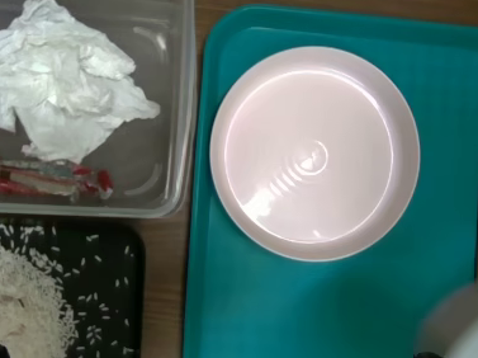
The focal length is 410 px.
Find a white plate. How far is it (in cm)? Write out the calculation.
Position in the image: (316, 137)
Edges: (315, 47), (315, 260)
Size in the image = 260 − 47 = 213 px
True size ≈ 18.8 cm
Distance from the camera = focal length × true size / size in the image = 410 × 18.8 / 213 = 36.2 cm
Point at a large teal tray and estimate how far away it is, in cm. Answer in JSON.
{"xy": [302, 328], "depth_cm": 38.2}
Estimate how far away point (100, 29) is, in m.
0.36
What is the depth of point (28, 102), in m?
0.33
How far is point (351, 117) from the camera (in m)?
0.38
